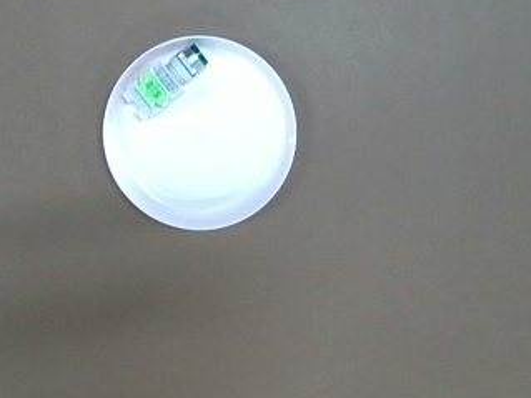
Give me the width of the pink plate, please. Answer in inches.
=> 7.4
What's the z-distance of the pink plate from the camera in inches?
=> 24.9
